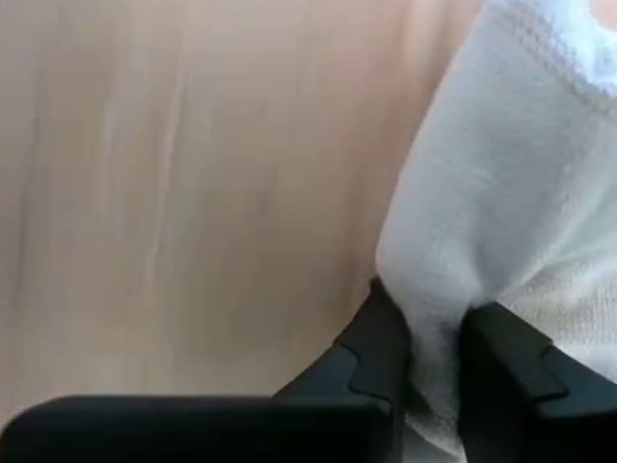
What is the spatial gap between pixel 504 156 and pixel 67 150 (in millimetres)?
82

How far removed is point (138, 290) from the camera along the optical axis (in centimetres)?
9.6

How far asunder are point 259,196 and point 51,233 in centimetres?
3.7

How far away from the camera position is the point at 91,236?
91 mm

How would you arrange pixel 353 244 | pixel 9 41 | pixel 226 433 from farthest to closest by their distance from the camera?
pixel 353 244 → pixel 9 41 → pixel 226 433

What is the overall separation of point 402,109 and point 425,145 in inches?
0.48

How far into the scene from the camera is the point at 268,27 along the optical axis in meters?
0.092

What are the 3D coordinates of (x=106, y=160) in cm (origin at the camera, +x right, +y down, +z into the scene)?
(-3.5, -1.2, 8.9)

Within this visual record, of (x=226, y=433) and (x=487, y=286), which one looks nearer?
(x=226, y=433)

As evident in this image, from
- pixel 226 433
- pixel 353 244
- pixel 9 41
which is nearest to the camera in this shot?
pixel 226 433

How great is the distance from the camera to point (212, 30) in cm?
8.9

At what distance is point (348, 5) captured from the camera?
95mm

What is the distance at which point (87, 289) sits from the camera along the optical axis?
0.093 metres

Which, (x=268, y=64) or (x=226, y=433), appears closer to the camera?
(x=226, y=433)

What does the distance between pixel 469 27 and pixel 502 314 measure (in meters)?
0.064

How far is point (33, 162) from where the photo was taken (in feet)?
0.282

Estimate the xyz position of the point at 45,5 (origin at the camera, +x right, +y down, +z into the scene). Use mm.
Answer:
(-41, -36, 81)

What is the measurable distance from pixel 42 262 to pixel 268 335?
44 mm

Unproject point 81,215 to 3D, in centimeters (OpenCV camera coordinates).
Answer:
(-3.9, -0.3, 9.0)

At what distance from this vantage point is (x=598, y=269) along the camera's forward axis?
0.367ft

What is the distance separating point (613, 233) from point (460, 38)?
5.9cm

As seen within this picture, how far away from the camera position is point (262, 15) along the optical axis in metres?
0.091

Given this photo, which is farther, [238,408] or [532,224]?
[532,224]
